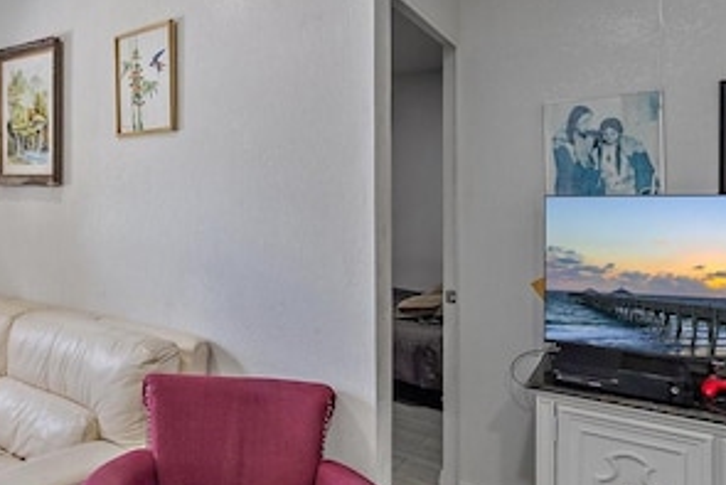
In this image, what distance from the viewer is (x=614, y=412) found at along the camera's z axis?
218cm

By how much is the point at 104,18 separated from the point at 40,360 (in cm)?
151

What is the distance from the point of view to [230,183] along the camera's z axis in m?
2.12

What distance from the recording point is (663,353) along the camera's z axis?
227cm

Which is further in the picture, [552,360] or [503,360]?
[503,360]

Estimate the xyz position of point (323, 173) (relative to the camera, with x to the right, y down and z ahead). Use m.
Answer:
(-0.16, -0.23, 1.95)

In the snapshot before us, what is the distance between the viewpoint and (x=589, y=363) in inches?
90.1

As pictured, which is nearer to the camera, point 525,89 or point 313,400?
point 313,400

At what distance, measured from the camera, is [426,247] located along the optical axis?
538cm

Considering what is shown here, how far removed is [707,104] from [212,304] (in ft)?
6.32

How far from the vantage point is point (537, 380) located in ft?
7.52

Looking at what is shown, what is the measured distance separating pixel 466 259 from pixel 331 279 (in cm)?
109

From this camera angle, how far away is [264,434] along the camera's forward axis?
167 cm

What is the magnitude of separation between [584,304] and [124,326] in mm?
1682

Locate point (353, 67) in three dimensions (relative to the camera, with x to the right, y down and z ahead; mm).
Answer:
(-60, -556, 1891)

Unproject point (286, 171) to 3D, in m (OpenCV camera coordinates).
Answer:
(-0.29, -0.25, 2.01)

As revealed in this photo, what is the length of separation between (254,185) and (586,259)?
1.17 meters

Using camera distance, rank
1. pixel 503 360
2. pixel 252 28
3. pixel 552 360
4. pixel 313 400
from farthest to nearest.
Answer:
pixel 503 360
pixel 552 360
pixel 252 28
pixel 313 400

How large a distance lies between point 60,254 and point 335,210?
1490mm

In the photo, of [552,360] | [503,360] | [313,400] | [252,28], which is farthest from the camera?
[503,360]

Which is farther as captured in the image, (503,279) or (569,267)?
(503,279)

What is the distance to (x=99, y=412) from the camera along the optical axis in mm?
1894

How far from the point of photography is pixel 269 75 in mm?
2020
